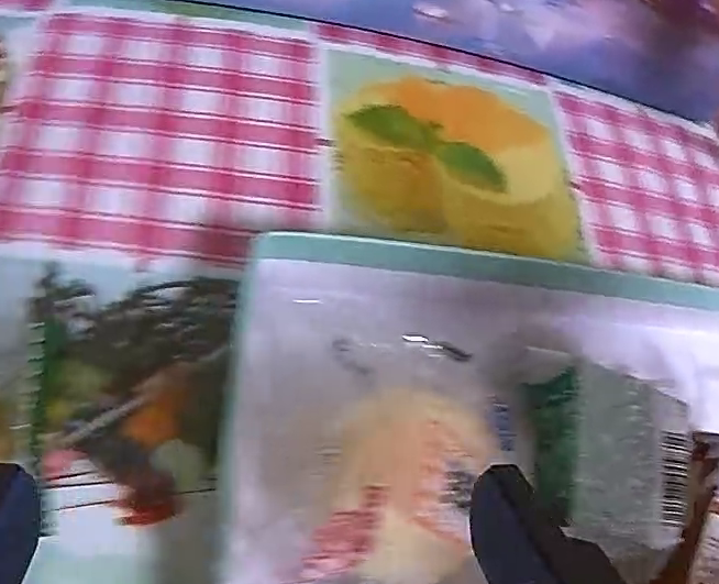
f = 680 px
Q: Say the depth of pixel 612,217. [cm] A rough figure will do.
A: 30
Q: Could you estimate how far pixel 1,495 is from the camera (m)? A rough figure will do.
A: 0.09
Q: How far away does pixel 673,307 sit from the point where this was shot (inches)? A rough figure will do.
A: 10
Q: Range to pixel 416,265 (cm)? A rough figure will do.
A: 23
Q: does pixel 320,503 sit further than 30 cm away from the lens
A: no
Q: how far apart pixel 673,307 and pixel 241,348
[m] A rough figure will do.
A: 0.18
